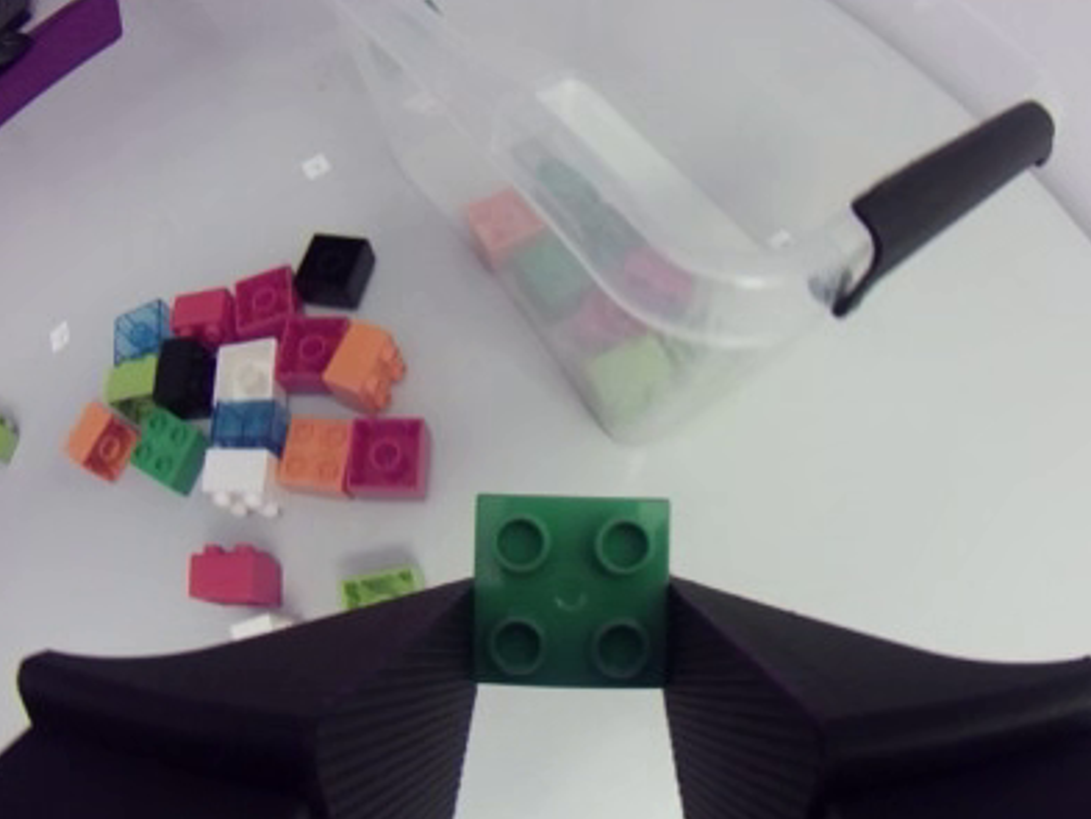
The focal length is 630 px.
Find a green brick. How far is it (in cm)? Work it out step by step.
Pixel: (570, 589)
Edges: (569, 687), (573, 498)
Apparent size = √((573 − 569)² + (687 − 498)²) = 189 px
Physical size ≈ 2.9 cm
Distance = focal length × physical size ÷ apparent size = 630 × 2.9 ÷ 189 = 9.7 cm
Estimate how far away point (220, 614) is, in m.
0.247
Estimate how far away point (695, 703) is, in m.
0.076
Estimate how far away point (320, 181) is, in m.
0.336
